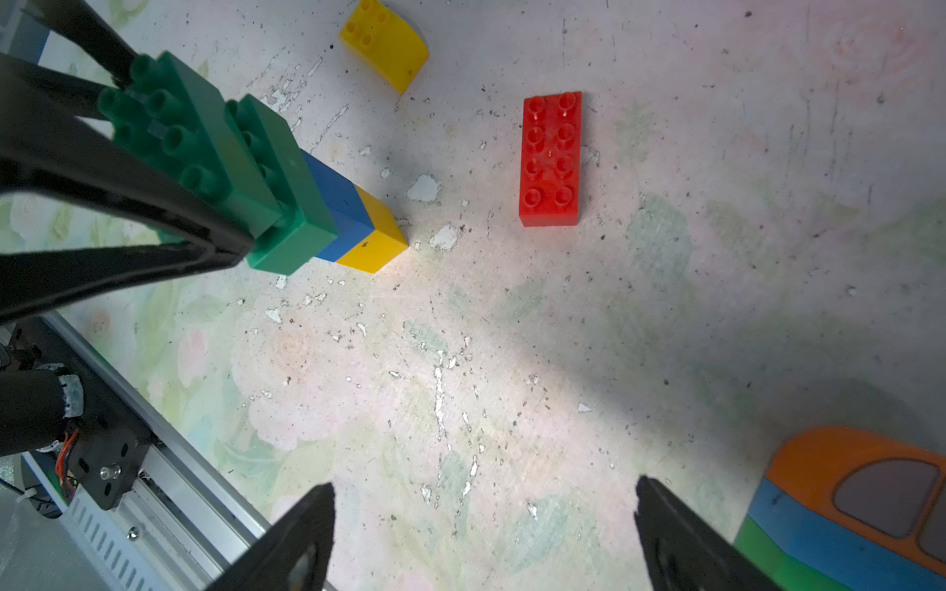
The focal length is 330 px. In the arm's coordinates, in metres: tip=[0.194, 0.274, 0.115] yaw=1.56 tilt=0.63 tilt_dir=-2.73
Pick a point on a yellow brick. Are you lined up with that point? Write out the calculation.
Yellow brick: pixel (376, 232)
Where the gripper would land, going straight down: (529, 417)
Offset right in the image ≈ -0.079 m
Offset up in the image ≈ 0.097 m
Image right, in the arm's axes = (cos(yaw), sin(yaw)) = (cos(1.56), sin(1.56)) = (0.011, 1.000)
Image up, in the arm's axes = (-sin(yaw), cos(yaw)) = (-1.000, 0.011)
Move = offset right · image right + offset up · image up = -0.079 · (0.011, 1.000) + 0.097 · (-1.000, 0.011) = (-0.098, -0.078) m
New position = tip + move = (0.194, 0.274) + (-0.098, -0.078) = (0.096, 0.196) m
Length of the move = √((-0.098)² + (-0.078)²) = 0.125 m
Lined up (within 0.02 m)? 0.125 ≥ 0.02, so no
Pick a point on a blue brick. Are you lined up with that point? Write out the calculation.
Blue brick: pixel (337, 201)
Where the gripper would land, going straight down: (529, 417)
Offset right in the image ≈ -0.082 m
Offset up in the image ≈ 0.103 m
Image right, in the arm's axes = (cos(yaw), sin(yaw)) = (cos(1.56), sin(1.56)) = (0.011, 1.000)
Image up, in the arm's axes = (-sin(yaw), cos(yaw)) = (-1.000, 0.011)
Move = offset right · image right + offset up · image up = -0.082 · (0.011, 1.000) + 0.103 · (-1.000, 0.011) = (-0.104, -0.081) m
New position = tip + move = (0.194, 0.274) + (-0.104, -0.081) = (0.090, 0.193) m
Length of the move = √((-0.104)² + (-0.081)²) = 0.132 m
Lined up (within 0.02 m)? 0.132 ≥ 0.02, so no
